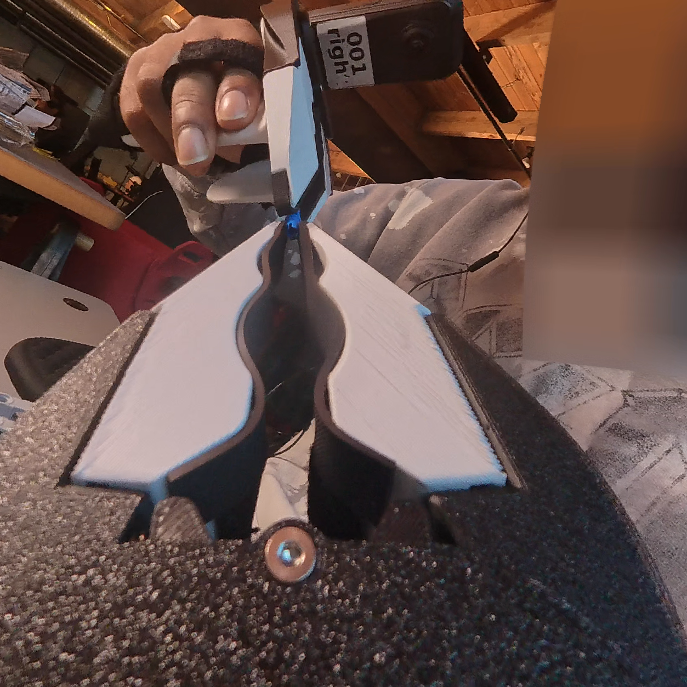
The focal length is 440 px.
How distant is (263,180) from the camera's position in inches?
7.62

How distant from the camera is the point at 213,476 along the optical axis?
6.9 centimetres

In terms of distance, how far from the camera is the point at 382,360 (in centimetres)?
8.7

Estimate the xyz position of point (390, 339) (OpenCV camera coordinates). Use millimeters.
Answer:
(9, -2, 92)

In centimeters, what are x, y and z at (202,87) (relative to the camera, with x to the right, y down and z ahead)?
(-5.9, -10.6, 16.3)

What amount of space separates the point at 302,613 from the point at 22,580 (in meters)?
0.034

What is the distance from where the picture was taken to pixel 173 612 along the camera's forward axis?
51 millimetres

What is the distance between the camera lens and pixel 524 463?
0.242ft

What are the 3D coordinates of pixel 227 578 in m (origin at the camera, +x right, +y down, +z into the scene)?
(-0.014, 0.026, 0.054)

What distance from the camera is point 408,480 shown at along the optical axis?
70 millimetres

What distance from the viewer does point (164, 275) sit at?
3.522ft

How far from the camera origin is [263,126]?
0.526 ft

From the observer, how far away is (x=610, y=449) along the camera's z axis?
0.258m
